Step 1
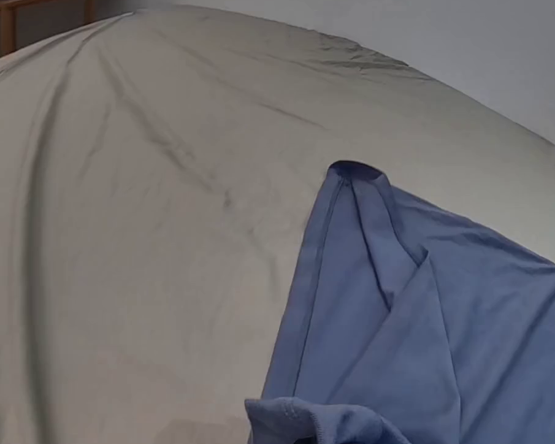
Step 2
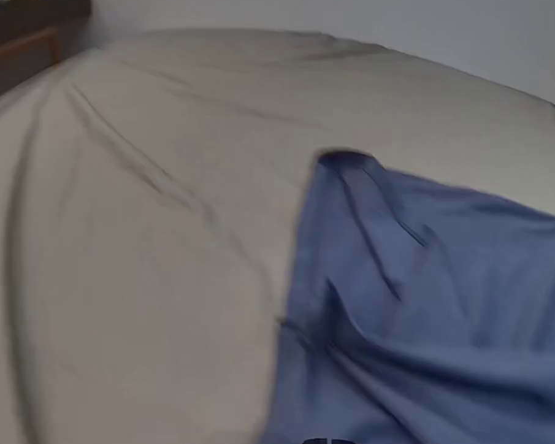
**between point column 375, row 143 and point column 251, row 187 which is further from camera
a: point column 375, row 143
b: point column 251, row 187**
a

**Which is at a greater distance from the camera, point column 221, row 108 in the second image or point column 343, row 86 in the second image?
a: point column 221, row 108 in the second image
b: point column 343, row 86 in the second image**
b

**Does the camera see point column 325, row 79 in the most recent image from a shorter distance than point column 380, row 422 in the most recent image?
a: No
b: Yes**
a

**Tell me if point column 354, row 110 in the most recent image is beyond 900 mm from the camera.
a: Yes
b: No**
b

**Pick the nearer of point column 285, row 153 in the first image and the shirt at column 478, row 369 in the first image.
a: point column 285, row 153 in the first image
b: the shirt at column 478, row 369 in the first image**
b

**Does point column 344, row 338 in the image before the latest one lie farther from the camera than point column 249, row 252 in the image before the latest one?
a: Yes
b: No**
b

